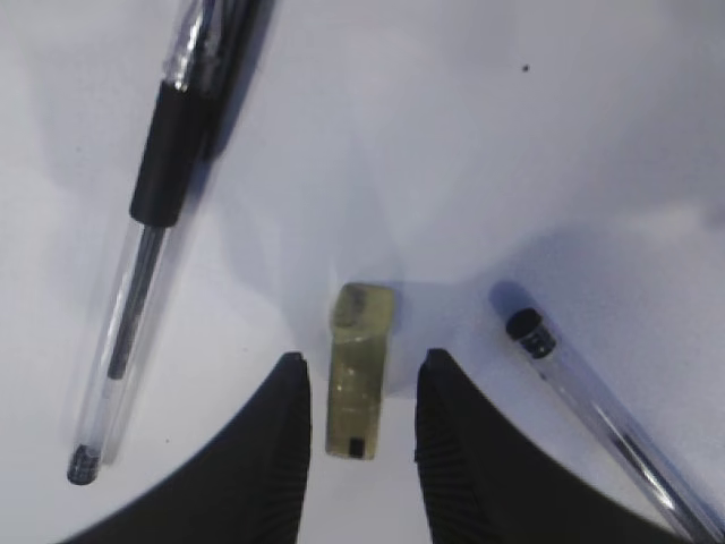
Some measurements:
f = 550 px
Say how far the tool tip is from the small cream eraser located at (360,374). 0.7 cm.
